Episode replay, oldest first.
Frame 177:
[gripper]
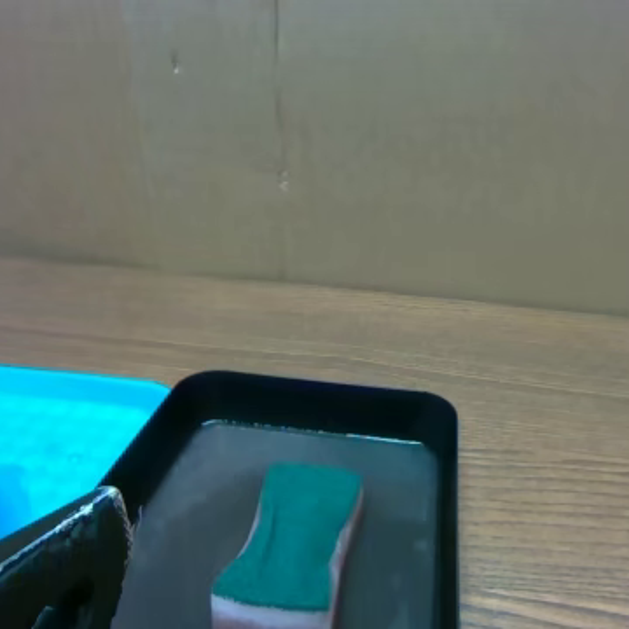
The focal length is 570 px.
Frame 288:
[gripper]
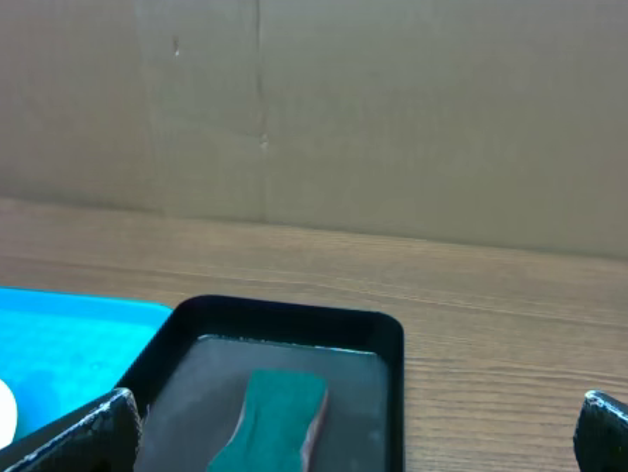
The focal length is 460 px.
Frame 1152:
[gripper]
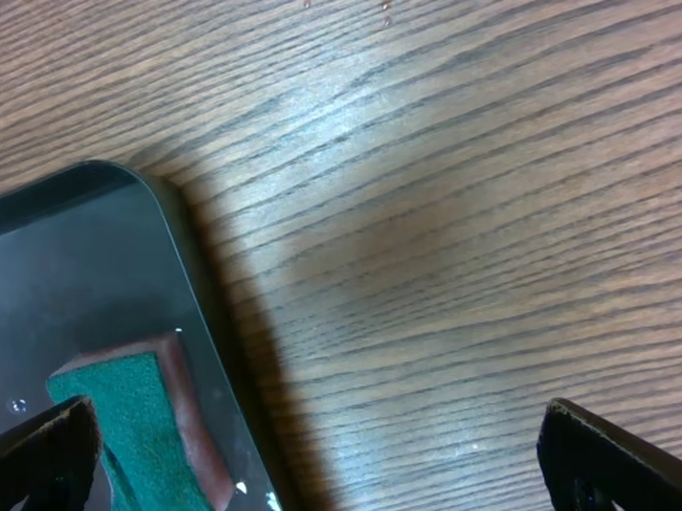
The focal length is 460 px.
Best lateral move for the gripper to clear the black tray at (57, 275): right.
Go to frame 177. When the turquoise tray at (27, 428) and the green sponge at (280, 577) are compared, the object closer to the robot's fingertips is the green sponge.
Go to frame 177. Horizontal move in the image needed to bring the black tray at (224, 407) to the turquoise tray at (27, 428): left.
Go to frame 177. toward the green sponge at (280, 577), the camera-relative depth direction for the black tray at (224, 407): closer
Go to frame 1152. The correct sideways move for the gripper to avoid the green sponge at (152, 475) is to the right.
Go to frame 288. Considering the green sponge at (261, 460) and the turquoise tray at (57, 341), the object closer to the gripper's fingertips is the green sponge.
